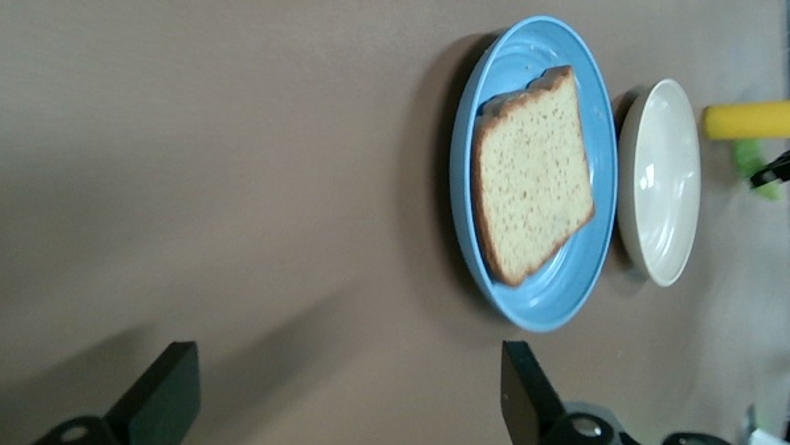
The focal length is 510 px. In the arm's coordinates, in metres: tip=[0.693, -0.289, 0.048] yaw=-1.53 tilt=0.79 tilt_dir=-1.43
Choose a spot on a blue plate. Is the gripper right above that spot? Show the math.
Blue plate: pixel (543, 43)
Where the gripper would land: (253, 312)
Gap right in the image ≈ 0.223 m
Gap up in the image ≈ 0.136 m
Image right, in the arm's axes = (cos(yaw), sin(yaw)) = (cos(-1.53), sin(-1.53)) = (0.041, -0.999)
Image up, in the arm's axes = (-sin(yaw), cos(yaw)) = (0.999, 0.041)
Move = gap right × image right + gap up × image up = 0.223 × (0.041, -0.999) + 0.136 × (0.999, 0.041) = (0.145, -0.217) m
New position = tip + move = (0.693, -0.289) + (0.145, -0.217) = (0.838, -0.506) m
Distance to move = √(0.145² + (-0.217)²) = 0.261 m
Lined up (within 0.02 m)? 0.261 ≥ 0.02, so no
